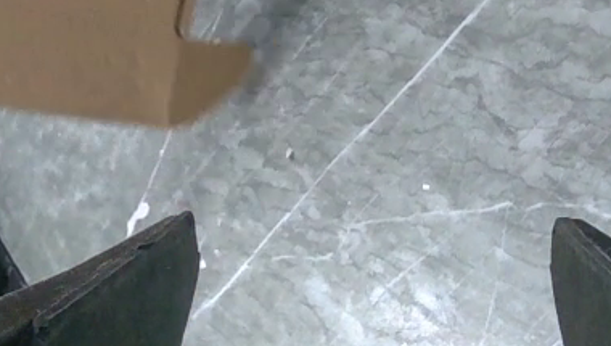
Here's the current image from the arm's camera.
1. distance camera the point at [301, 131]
39.5 centimeters from the camera.
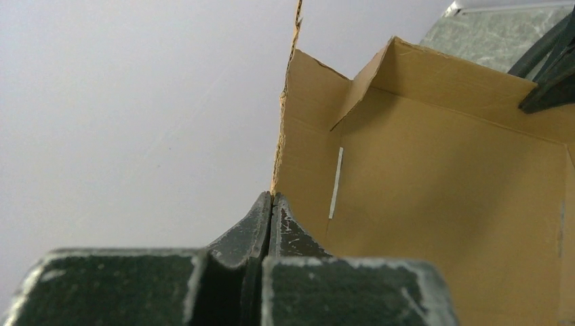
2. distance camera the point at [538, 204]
27.7 centimeters from the camera.
